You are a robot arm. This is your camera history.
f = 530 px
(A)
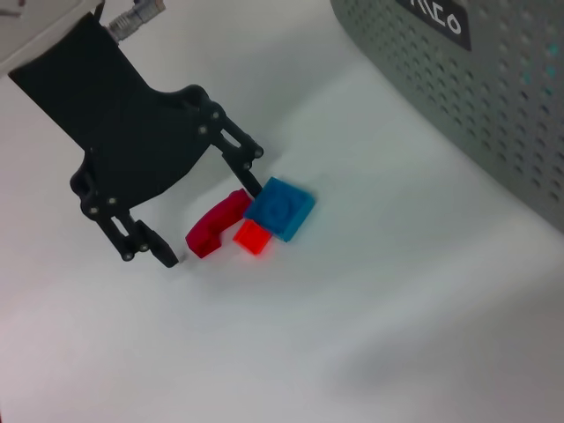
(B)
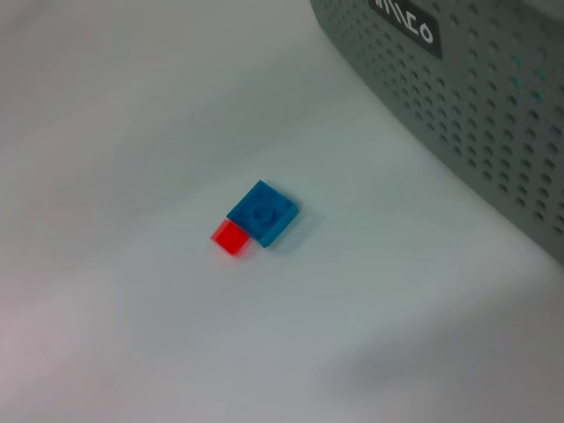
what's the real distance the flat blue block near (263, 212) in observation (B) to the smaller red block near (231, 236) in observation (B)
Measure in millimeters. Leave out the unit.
24
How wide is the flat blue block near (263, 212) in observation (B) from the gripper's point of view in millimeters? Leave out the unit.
34
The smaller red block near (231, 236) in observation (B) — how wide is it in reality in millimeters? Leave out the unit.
19
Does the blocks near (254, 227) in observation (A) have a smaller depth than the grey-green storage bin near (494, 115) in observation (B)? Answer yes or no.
no
